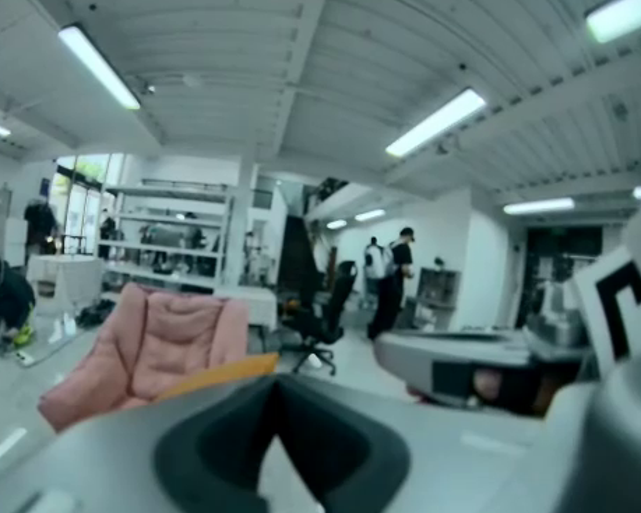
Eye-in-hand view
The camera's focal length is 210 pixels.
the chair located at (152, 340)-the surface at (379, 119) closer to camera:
the chair located at (152, 340)
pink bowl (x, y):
not in view
